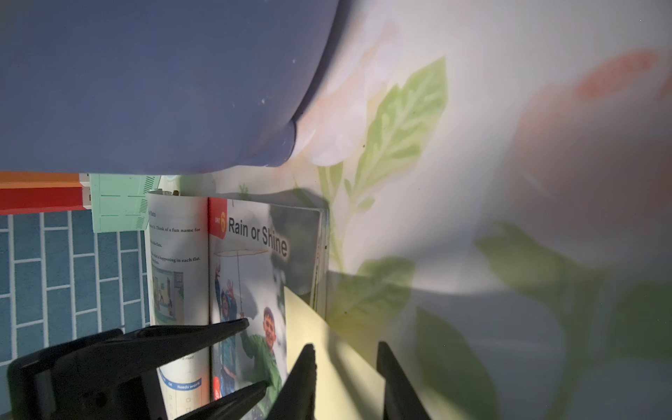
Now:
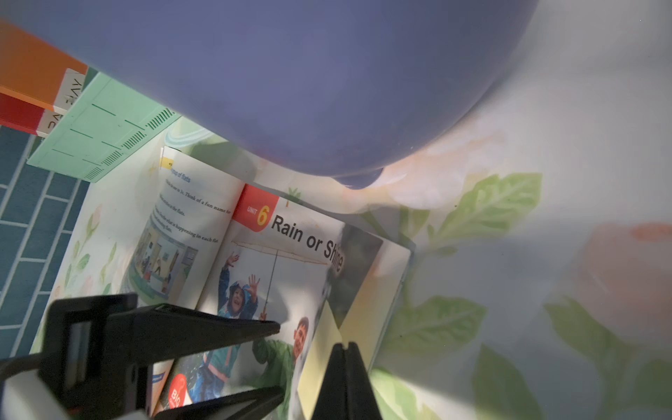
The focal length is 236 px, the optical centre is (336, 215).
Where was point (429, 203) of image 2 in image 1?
[341, 154]
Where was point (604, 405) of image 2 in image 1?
[571, 361]
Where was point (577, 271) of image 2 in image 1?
[510, 180]
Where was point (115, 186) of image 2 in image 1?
hidden
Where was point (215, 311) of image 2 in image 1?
[219, 319]
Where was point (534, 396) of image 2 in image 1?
[482, 359]
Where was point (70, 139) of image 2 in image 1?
[106, 203]
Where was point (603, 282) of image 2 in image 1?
[547, 185]
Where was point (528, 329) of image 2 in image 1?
[462, 277]
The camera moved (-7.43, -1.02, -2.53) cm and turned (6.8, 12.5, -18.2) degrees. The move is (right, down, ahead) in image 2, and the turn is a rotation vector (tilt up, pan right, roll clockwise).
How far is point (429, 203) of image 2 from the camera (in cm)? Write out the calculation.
In image 1: (341, 154)
Lens distortion: small
Corrected for the turn = (341, 154) rotated by (-6.8, -12.5, 18.2) degrees = (305, 179)
Disparity in x = 305 − 429 = -124 px
Pixels from centre = 305 − 336 = -31 px
Depth = (focal length × move right − pixels from centre × move ahead) ÷ disparity = (236 × (-7.43) − (-31) × (-2.53)) ÷ (-124) = (-1753.48 − 78.43) ÷ (-124) = -1831.91 ÷ (-124) = 14.8 cm
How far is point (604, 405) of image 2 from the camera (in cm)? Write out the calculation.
In image 1: (571, 361)
Lens distortion: small, but non-square pixels can throw off triangulation
Estimated depth ≈ 9.4 cm
